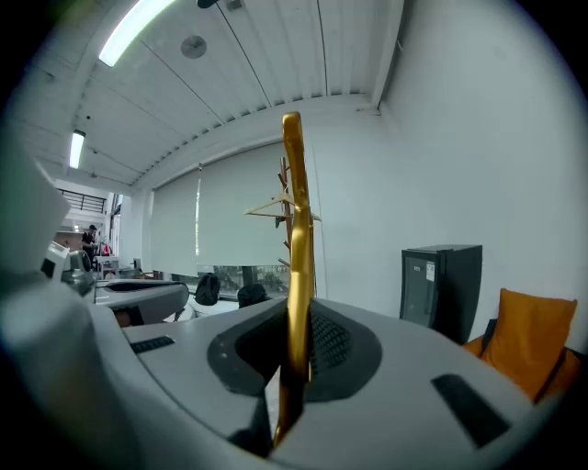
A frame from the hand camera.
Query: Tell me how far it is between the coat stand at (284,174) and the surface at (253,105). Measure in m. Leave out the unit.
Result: 1.45
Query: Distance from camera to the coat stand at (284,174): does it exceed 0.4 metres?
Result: yes
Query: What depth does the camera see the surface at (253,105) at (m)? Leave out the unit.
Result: 1.35
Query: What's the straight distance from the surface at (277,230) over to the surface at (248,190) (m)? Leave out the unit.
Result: 0.67
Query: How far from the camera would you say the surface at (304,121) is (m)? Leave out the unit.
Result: 1.42
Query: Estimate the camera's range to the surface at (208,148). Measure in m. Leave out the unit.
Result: 1.66
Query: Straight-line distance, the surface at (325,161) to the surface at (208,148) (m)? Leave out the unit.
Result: 1.73
